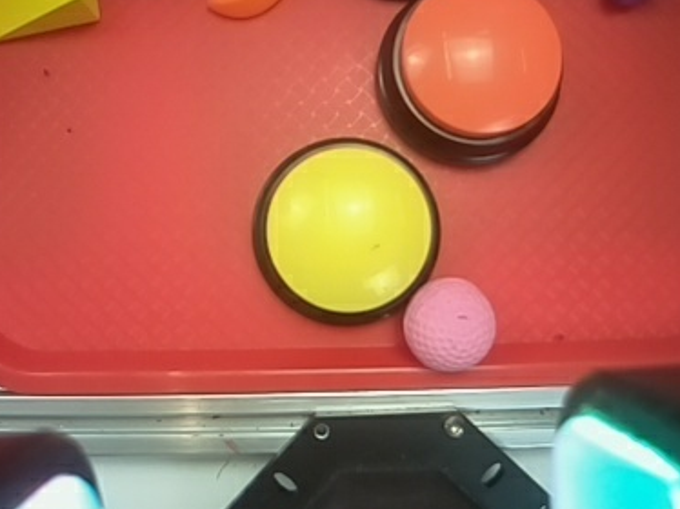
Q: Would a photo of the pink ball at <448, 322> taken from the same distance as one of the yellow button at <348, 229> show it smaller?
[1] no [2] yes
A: 2
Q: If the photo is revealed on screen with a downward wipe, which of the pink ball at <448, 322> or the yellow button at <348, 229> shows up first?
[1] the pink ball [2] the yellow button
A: 2
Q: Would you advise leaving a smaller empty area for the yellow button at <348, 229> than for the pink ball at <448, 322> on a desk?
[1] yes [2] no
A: 2
